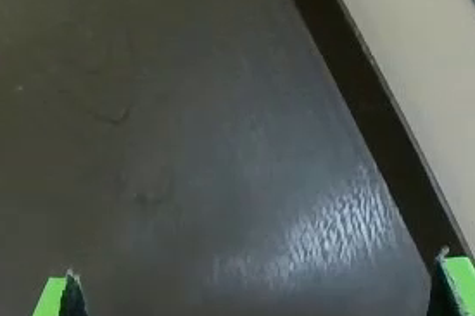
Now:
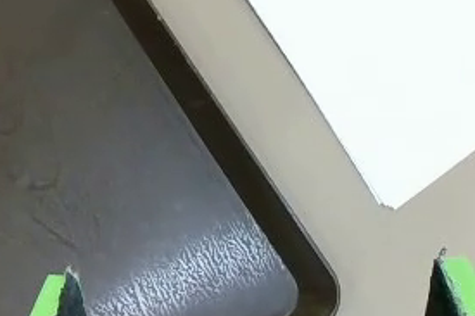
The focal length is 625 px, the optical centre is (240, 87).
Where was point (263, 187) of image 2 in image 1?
[446, 236]
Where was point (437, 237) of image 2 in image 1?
out of view
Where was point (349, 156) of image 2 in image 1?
out of view
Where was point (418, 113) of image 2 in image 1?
out of view
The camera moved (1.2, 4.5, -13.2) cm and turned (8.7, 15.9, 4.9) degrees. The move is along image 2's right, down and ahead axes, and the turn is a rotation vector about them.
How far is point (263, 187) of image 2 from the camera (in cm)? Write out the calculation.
Match in image 1: (446, 236)
Lens distortion: too large to triangulate
Depth by eye ≈ 43.2 cm
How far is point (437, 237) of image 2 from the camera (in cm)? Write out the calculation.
Match in image 1: out of view, so can't triangulate
Depth by eye ≈ 46.6 cm
